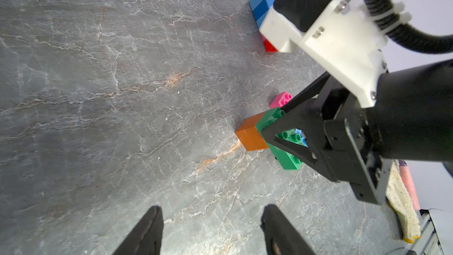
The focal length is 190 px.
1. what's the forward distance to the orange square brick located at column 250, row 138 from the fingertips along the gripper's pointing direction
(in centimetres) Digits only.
13.1
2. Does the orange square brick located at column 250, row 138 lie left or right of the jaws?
right
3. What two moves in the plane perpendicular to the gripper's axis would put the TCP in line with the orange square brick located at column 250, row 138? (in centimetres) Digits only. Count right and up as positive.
(5.1, -4.7)
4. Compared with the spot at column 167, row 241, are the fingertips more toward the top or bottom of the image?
top
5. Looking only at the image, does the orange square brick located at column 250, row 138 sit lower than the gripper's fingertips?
no
